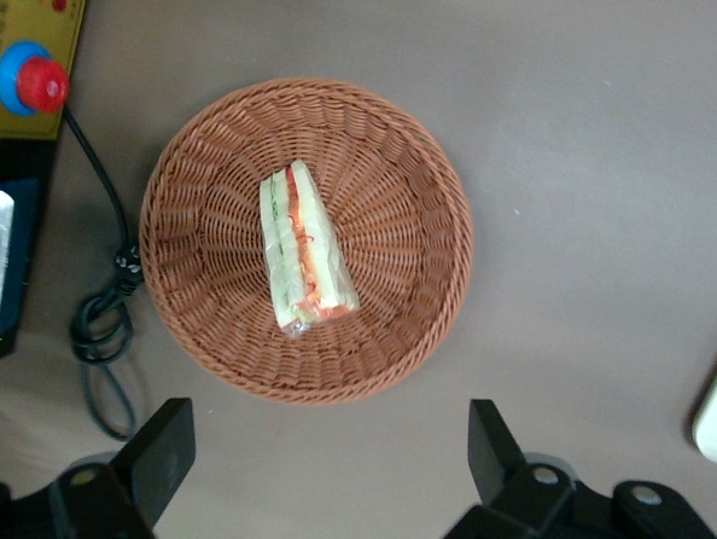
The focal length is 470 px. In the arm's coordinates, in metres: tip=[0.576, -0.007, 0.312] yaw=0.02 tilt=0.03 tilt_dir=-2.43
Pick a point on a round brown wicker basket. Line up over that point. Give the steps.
Round brown wicker basket: at (427, 164)
Spot straight below the gripper: (363, 253)
Error right in the picture ≈ 0.057 m
Error up in the picture ≈ 0.082 m
Picture right, in the arm's axes = (cos(yaw), sin(yaw)) = (cos(0.02), sin(0.02)) = (1.000, 0.020)
Picture up, in the arm's axes = (-sin(yaw), cos(yaw)) = (-0.020, 1.000)
Move = error right * picture right + error up * picture up = 0.057 * (1.000, 0.020) + 0.082 * (-0.020, 1.000) = (0.055, 0.083) m
Goal = tip + move = (0.576, -0.007) + (0.055, 0.083) = (0.631, 0.076) m
Length of the move = sqrt(0.055^2 + 0.083^2) = 0.100 m
Lined up to begin with (within 0.02 m)? 0.100 >= 0.02, so no
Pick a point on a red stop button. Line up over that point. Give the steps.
Red stop button: at (29, 79)
Spot straight below the gripper: (363, 253)
Error right in the picture ≈ -0.249 m
Error up in the picture ≈ 0.151 m
Picture right, in the arm's axes = (cos(yaw), sin(yaw)) = (cos(0.02), sin(0.02)) = (1.000, 0.020)
Picture up, in the arm's axes = (-sin(yaw), cos(yaw)) = (-0.020, 1.000)
Move = error right * picture right + error up * picture up = -0.249 * (1.000, 0.020) + 0.151 * (-0.020, 1.000) = (-0.252, 0.146) m
Goal = tip + move = (0.576, -0.007) + (-0.252, 0.146) = (0.324, 0.139) m
Length of the move = sqrt((-0.252)^2 + 0.146^2) = 0.291 m
Lined up to begin with (within 0.02 m)? 0.291 >= 0.02, so no
